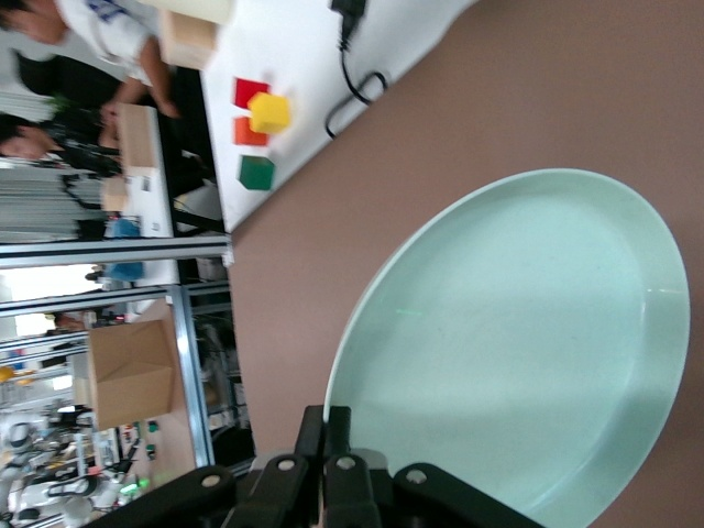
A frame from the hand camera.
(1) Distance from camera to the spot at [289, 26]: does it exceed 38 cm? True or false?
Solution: True
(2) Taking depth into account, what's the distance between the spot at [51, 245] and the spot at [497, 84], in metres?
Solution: Around 0.894 m
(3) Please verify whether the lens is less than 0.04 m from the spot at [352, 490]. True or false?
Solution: False
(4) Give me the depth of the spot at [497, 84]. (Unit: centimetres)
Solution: Around 38.5 cm
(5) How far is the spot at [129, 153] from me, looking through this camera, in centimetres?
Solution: Around 188.5 cm
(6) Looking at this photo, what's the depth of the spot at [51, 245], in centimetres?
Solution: Around 85.9 cm
